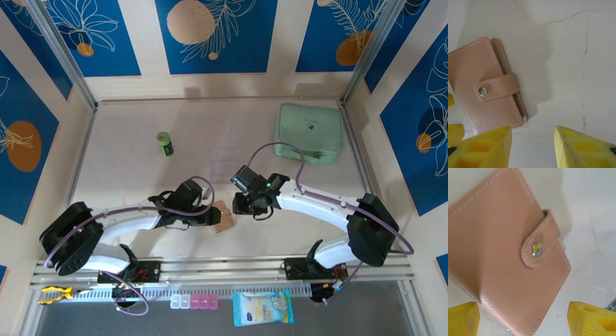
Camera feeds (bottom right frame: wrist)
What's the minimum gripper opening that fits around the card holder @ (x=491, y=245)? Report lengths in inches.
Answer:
3.0 in
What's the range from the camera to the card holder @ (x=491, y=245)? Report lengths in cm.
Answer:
9.1 cm
